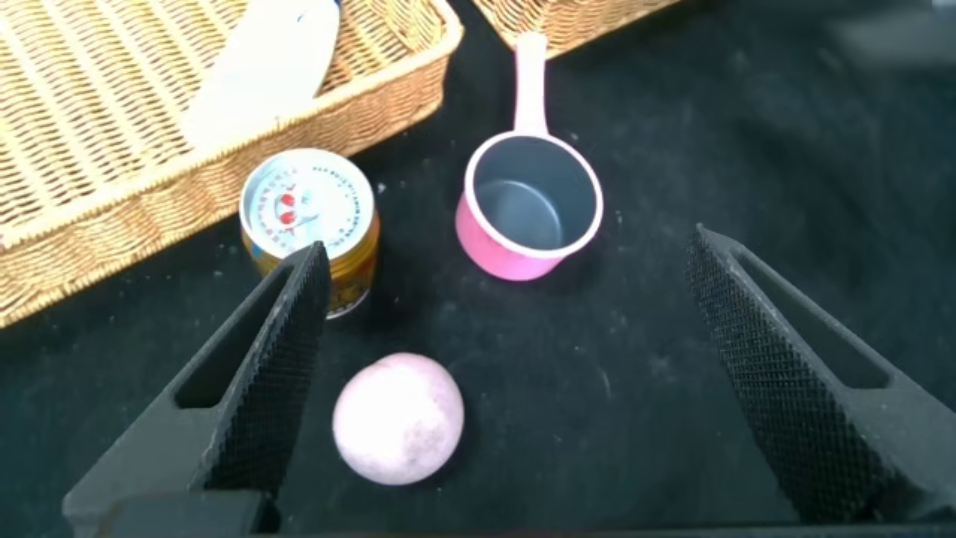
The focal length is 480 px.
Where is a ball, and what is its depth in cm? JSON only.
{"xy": [398, 419], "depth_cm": 23.8}
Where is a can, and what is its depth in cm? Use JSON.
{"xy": [311, 224], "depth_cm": 22.4}
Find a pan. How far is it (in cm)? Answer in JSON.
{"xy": [532, 209], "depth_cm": 34.9}
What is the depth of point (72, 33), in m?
0.31
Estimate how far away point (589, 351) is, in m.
0.32
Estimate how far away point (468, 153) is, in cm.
36.0
